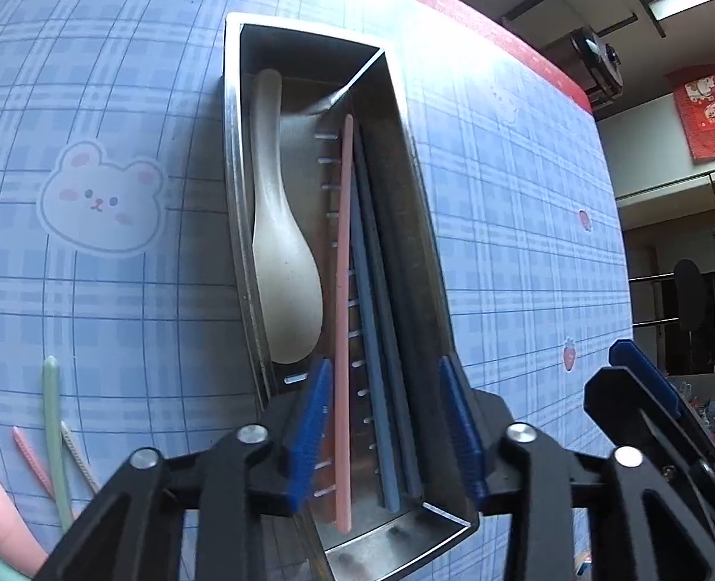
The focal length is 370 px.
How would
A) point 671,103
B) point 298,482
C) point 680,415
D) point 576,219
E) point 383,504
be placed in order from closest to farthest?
point 298,482
point 680,415
point 383,504
point 576,219
point 671,103

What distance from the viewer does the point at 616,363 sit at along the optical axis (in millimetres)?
163

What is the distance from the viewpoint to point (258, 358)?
125 millimetres

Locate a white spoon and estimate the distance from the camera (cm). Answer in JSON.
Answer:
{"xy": [281, 275], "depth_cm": 15.5}

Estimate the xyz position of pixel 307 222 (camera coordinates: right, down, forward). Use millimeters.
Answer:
(-26, -35, 183)

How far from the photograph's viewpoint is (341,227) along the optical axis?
0.188m

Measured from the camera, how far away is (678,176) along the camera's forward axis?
1058mm

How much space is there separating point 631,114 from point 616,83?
2.175 feet

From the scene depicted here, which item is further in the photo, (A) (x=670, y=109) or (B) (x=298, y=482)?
(A) (x=670, y=109)

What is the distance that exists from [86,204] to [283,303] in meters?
0.104

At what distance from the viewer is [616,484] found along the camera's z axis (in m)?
0.055

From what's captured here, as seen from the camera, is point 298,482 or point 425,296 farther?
point 425,296

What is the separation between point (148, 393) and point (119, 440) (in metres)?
0.027

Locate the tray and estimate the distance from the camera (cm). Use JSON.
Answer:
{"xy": [233, 181], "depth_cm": 12.5}

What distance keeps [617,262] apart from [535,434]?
16.86 inches

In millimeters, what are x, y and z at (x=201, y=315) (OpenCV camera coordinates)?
(-70, 11, 153)

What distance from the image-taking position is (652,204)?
49.61 inches

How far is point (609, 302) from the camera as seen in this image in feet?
1.166

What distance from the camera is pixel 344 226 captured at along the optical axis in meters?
0.188
